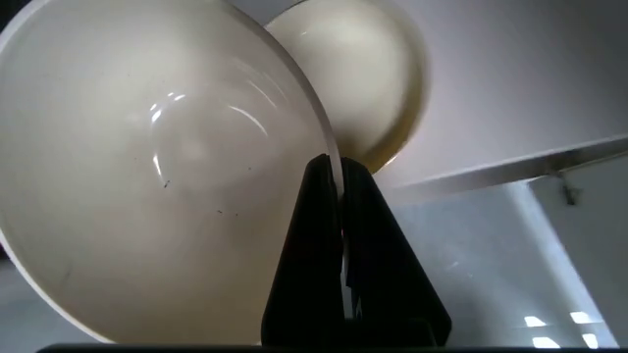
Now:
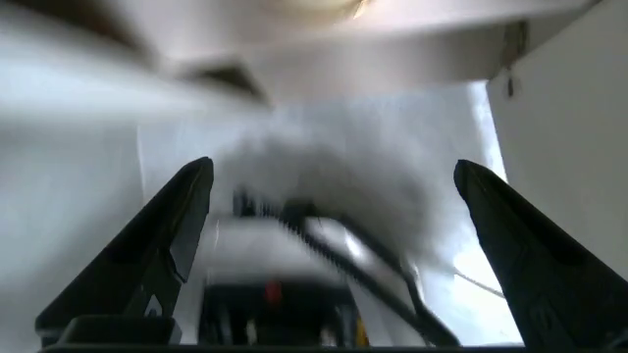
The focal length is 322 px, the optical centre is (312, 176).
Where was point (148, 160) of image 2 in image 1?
hidden
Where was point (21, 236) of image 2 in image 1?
out of view
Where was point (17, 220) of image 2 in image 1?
out of view
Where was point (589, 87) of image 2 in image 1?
out of view
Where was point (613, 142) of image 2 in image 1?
out of view
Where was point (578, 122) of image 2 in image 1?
out of view
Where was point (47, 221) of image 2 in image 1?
out of view
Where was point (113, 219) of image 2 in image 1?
out of view
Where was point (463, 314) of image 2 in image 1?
out of view
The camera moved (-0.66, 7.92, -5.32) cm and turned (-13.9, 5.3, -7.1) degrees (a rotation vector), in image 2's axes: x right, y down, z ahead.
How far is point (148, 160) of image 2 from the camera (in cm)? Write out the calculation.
Same point in image 1: hidden, so can't triangulate
Depth by eye ≈ 83.5 cm
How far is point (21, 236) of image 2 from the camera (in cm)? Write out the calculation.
Same point in image 1: out of view, so can't triangulate
Depth by eye ≈ 58.1 cm
